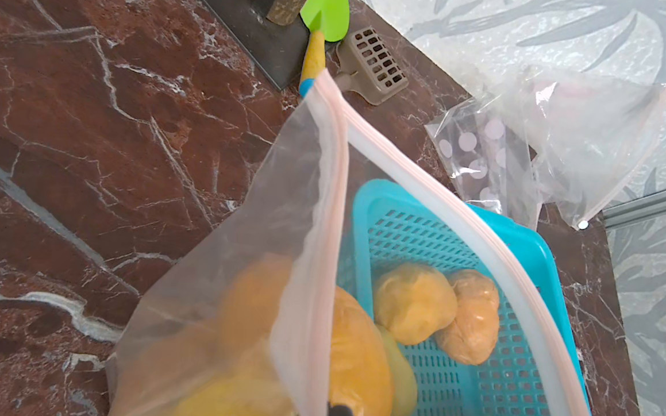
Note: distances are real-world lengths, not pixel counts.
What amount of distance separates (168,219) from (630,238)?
0.915 m

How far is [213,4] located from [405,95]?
0.895ft

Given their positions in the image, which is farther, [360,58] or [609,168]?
[609,168]

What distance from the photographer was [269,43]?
41.0 centimetres

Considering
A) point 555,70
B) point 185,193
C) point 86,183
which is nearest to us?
point 86,183

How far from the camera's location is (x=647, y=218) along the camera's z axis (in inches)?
31.93

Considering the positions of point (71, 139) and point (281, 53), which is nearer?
point (71, 139)

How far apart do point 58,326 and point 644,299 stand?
0.937 metres

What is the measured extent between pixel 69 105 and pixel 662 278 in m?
0.966

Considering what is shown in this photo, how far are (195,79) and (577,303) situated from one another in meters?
0.646

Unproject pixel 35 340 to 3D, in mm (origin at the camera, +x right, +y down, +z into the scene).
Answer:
(-178, 74, 226)

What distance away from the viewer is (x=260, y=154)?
363 mm

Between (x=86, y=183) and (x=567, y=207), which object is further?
(x=567, y=207)

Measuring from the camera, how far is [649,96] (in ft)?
2.075

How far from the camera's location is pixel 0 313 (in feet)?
0.725

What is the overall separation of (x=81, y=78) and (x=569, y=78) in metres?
0.652

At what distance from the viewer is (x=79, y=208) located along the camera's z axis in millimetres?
261

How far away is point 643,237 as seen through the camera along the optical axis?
80.3 cm

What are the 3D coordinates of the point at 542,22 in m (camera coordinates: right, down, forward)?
(0.302, -0.251, 0.566)

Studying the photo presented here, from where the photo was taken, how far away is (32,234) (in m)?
0.241

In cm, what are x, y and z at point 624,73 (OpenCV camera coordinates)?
(45.3, -19.5, 61.0)

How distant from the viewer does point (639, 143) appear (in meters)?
0.640

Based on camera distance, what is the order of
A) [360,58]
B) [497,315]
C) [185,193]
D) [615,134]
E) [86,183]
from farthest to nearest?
[615,134] → [360,58] → [497,315] → [185,193] → [86,183]
